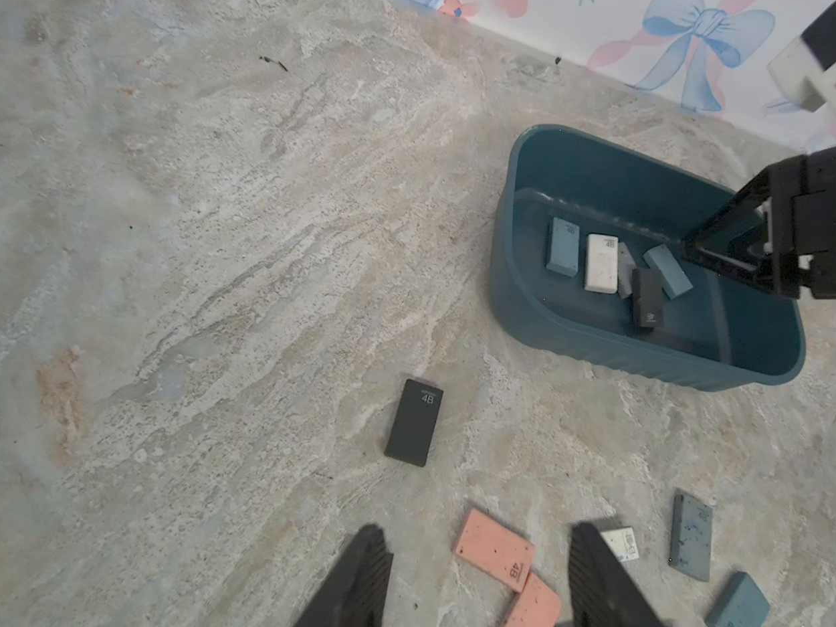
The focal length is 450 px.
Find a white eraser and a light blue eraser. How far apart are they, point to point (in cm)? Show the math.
White eraser: pixel (603, 247), depth ≈ 37.3 cm
Light blue eraser: pixel (563, 243), depth ≈ 36.9 cm
Offset across the image ≈ 3.4 cm
Depth offset = 37.3 - 36.9 = 0.4 cm
Distance = √(offset across the image² + depth offset²) = √(3.4² + 0.4²) = 3.4 cm
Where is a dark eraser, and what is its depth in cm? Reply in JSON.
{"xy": [420, 397], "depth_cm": 28.0}
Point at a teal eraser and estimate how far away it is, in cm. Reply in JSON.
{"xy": [661, 260], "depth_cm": 40.0}
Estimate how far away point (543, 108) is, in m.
0.454
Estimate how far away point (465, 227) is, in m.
0.359
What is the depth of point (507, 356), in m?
0.323
